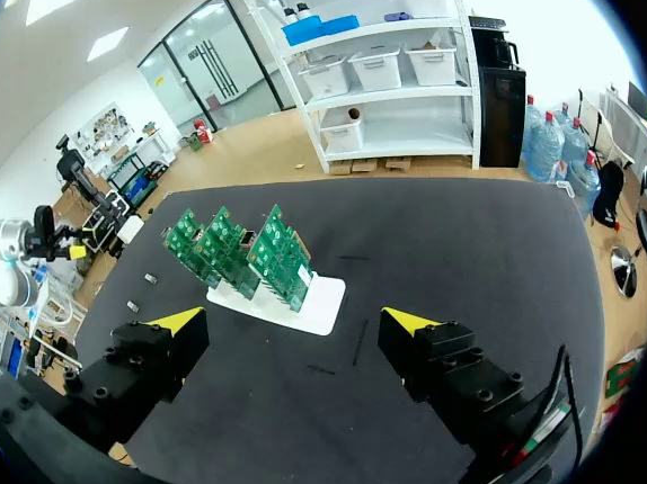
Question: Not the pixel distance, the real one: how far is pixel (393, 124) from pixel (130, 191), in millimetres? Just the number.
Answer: 3594

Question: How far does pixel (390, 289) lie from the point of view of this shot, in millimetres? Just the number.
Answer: 289

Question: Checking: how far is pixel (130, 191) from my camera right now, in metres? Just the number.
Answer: 2.642

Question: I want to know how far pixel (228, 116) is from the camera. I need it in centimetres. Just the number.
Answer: 340.8

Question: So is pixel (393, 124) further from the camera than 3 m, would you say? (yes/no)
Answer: No.

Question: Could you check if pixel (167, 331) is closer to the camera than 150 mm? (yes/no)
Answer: Yes.

